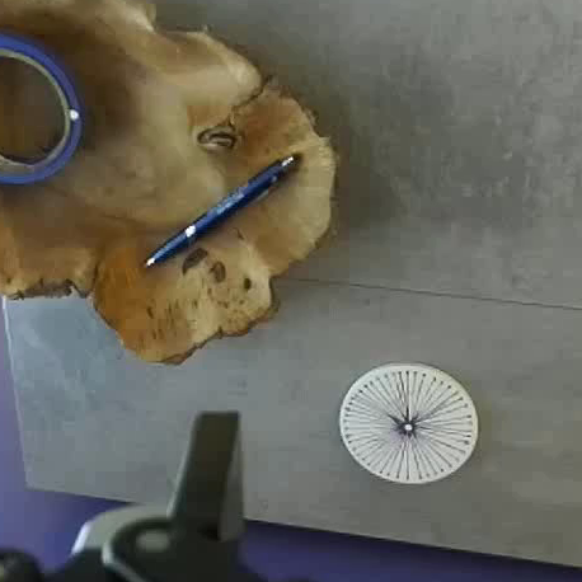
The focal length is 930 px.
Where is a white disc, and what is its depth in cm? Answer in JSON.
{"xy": [407, 417], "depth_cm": 70.1}
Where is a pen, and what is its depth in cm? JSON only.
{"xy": [266, 178], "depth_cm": 60.4}
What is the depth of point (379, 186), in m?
0.631
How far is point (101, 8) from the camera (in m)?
0.581
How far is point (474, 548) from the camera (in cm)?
74.9
